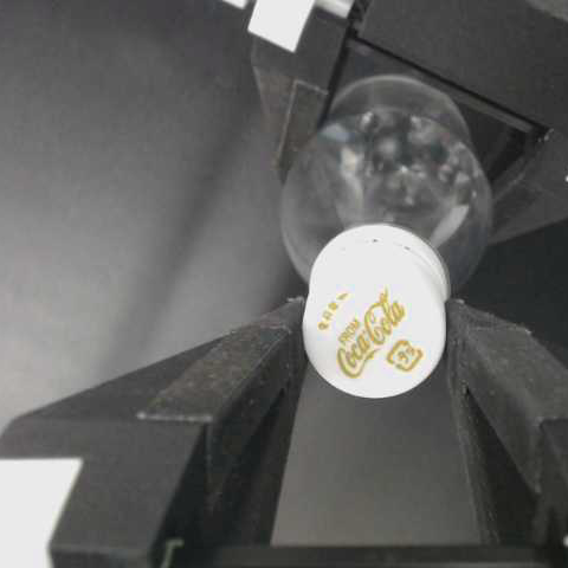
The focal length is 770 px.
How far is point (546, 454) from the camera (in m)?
0.091
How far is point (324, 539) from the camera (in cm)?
41.6
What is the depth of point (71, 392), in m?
0.389
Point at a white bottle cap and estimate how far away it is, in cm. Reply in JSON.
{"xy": [374, 328], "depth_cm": 15.5}
